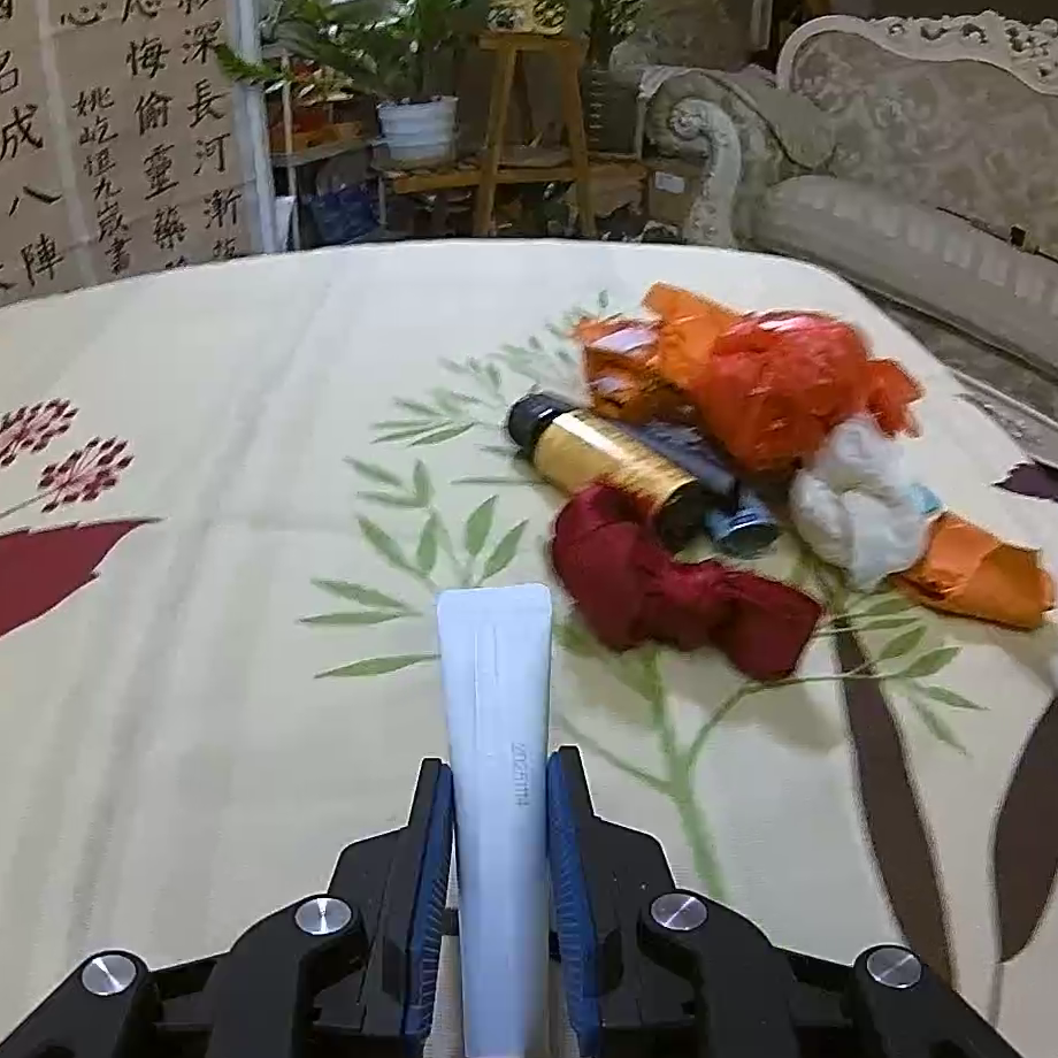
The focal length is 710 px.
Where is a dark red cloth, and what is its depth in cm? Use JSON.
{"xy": [631, 592], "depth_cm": 15.9}
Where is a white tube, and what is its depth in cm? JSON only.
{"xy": [490, 634], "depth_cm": 13.9}
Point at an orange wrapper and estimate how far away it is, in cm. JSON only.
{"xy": [976, 576], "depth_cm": 17.4}
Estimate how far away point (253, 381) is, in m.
0.274
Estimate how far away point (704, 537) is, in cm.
20.5
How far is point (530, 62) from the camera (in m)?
1.103
